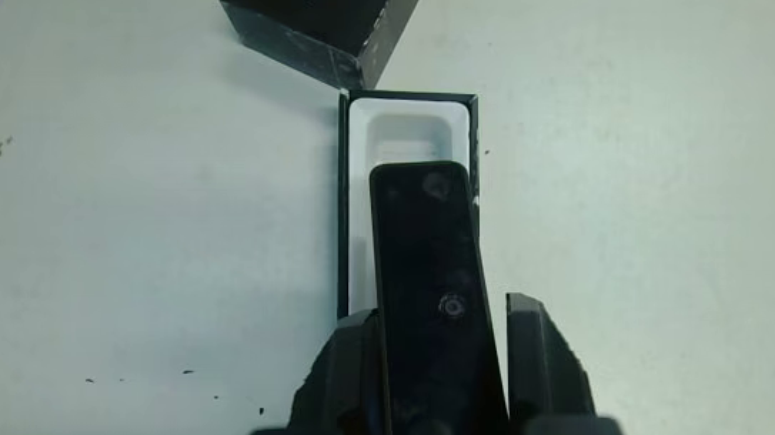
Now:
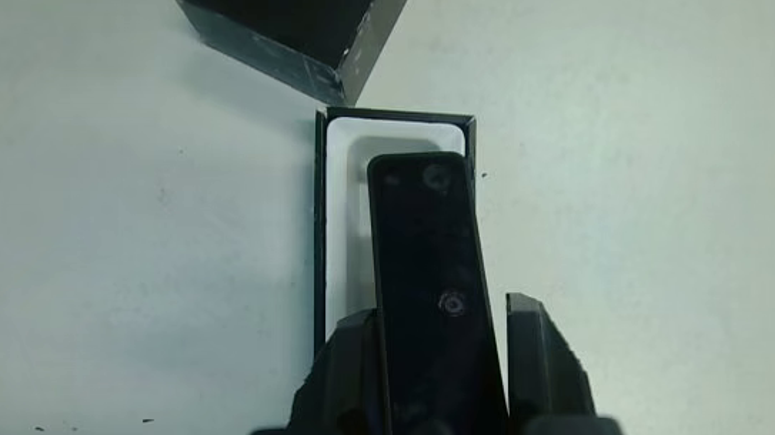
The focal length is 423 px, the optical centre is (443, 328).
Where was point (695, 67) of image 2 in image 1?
[680, 54]
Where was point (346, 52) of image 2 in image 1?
[365, 43]
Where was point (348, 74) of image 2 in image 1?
[367, 64]
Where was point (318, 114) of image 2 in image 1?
[342, 96]
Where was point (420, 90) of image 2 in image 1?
[430, 79]
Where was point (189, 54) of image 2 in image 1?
[229, 53]
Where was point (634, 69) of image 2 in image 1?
[623, 57]
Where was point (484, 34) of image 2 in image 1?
[487, 30]
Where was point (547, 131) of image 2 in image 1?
[545, 113]
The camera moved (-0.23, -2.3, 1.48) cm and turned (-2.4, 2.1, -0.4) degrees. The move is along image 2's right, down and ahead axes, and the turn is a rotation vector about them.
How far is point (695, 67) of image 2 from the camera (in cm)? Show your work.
Same point in image 1: (680, 54)
Lens distortion: small
Without the rotation = (680, 54) rotated by (2.4, -2.1, 0.4) degrees = (668, 36)
Disparity in y = 36 - 67 = -31 px
Pixels from centre = 36 - 328 = -292 px
Depth = (focal length * move down - pixels from centre * move ahead) / disparity = (423 * (-2.3) - (-292) * 1.48) / (-31) = (-972.9 - (-432.16)) / (-31) = -540.74 / (-31) = 17.4 cm
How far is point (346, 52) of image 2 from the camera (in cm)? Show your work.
Same point in image 1: (365, 43)
Lens distortion: small
Without the rotation = (365, 43) rotated by (2.4, -2.1, 0.4) degrees = (348, 14)
Disparity in y = 14 - 52 = -38 px
Pixels from centre = 14 - 328 = -314 px
Depth = (focal length * move down - pixels from centre * move ahead) / disparity = (423 * (-2.3) - (-314) * 1.48) / (-38) = (-972.9 - (-464.72)) / (-38) = -508.18 / (-38) = 13.4 cm
